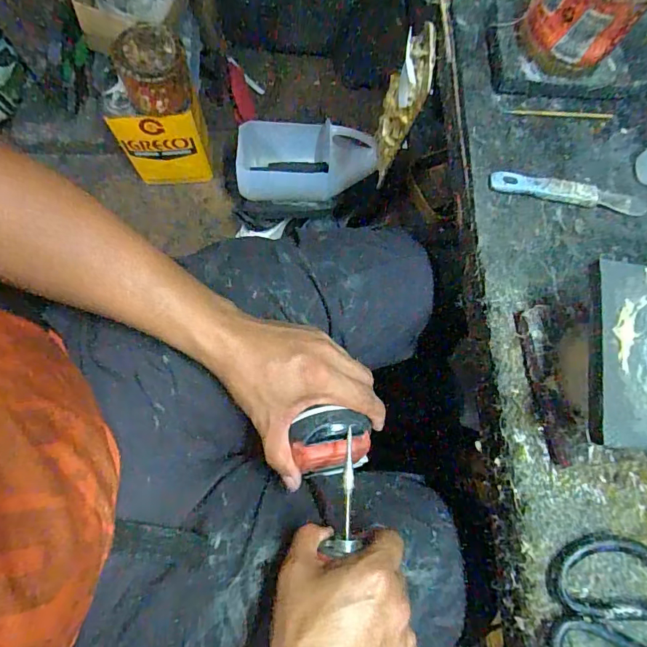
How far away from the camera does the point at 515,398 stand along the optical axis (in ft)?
1.102

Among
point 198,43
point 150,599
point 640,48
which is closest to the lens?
point 150,599

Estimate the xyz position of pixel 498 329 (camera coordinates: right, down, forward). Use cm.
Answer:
(13.5, 0.5, 35.0)

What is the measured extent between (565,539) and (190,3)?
3.614 ft

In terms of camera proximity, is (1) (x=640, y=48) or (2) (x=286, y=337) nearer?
(2) (x=286, y=337)

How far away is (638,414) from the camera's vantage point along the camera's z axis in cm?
26.0

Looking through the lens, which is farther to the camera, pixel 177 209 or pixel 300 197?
pixel 177 209

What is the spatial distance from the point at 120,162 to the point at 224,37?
0.361 metres

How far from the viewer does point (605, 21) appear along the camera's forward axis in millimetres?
344

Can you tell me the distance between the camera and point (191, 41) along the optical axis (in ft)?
3.267

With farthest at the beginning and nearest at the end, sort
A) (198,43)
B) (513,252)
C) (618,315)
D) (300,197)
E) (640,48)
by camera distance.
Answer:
1. (198,43)
2. (300,197)
3. (640,48)
4. (513,252)
5. (618,315)

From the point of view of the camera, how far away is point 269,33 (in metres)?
0.995

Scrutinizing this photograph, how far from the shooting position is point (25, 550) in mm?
248

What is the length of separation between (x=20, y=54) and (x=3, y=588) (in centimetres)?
96.2

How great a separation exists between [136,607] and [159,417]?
0.134 meters

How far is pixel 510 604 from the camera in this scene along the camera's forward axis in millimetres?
322

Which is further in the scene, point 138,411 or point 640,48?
point 640,48

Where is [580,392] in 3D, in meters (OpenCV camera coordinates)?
(0.179, 0.048, 0.316)

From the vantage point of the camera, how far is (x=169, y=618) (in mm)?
325

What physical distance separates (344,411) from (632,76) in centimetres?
40.7

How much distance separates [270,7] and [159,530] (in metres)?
1.016

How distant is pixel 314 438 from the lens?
349mm

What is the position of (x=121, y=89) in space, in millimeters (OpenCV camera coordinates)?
(-343, -399, 771)
